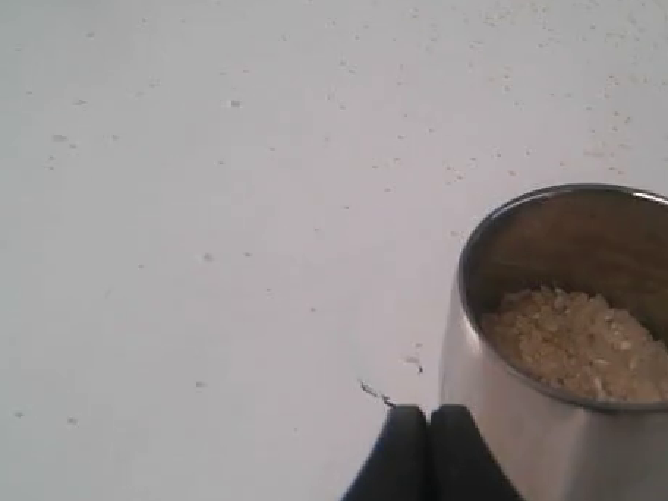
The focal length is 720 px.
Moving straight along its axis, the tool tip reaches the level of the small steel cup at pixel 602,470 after 0.9in.
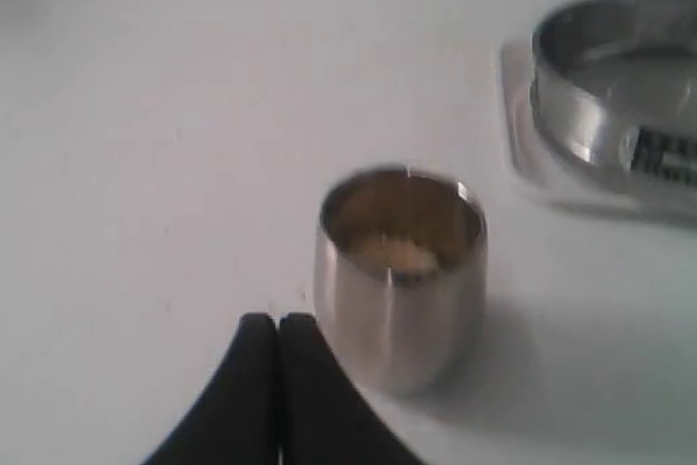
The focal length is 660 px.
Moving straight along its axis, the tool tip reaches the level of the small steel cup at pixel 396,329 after 4.7in.
